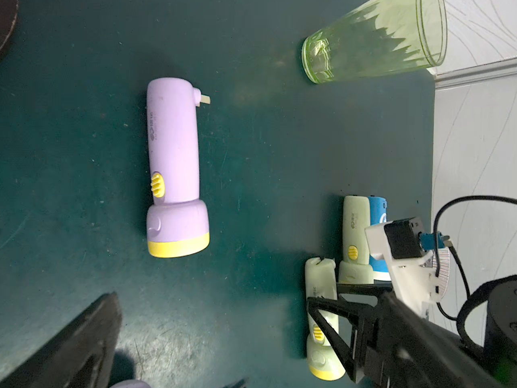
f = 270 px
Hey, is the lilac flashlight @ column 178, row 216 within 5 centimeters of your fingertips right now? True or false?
False
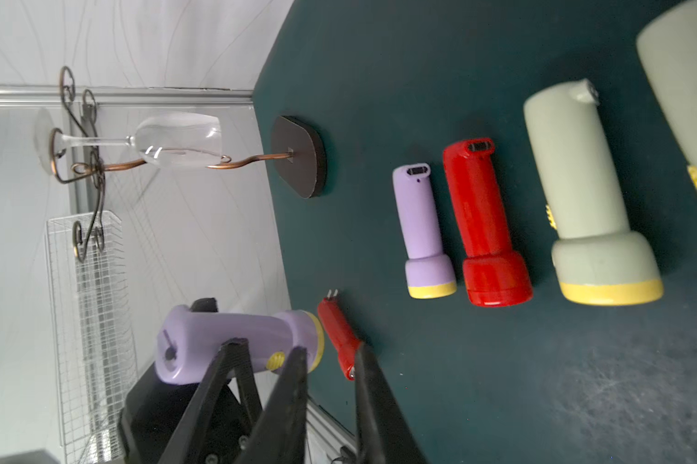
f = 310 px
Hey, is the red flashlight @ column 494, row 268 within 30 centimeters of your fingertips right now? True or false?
True
